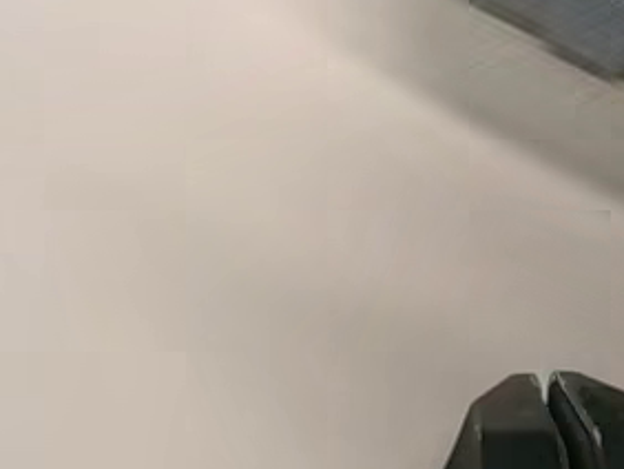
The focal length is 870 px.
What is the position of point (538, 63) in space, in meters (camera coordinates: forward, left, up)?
(0.133, -0.035, 0.026)

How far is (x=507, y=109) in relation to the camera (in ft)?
0.437

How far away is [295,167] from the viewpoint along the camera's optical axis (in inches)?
5.33

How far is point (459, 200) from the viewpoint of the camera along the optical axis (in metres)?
0.131

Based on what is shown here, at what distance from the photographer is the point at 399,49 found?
0.138m

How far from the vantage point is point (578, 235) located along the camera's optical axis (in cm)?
12.8

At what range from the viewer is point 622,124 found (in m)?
0.130

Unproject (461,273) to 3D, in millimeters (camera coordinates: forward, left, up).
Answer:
(127, -22, -6)

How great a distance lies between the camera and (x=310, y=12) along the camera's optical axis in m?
0.142

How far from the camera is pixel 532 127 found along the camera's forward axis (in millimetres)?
132

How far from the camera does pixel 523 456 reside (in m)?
0.070
